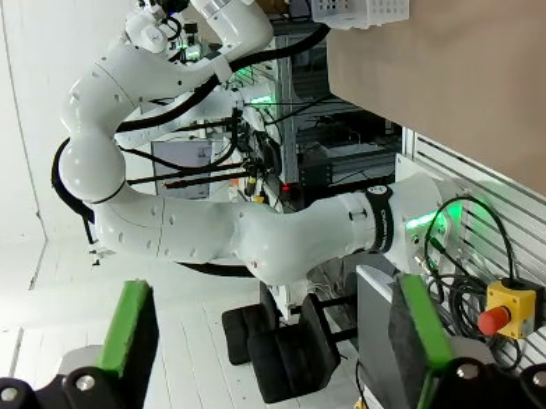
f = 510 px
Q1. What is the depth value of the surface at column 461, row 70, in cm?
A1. 59.8 centimetres.

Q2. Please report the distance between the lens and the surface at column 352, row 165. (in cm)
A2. 223.1 centimetres.

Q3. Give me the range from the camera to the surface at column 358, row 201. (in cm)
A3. 90.5 centimetres.

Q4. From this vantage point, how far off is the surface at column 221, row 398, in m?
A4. 2.691 metres.

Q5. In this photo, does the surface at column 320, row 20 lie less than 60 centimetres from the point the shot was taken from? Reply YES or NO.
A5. NO.

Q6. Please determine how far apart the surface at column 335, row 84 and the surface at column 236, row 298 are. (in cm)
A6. 265.2 centimetres.

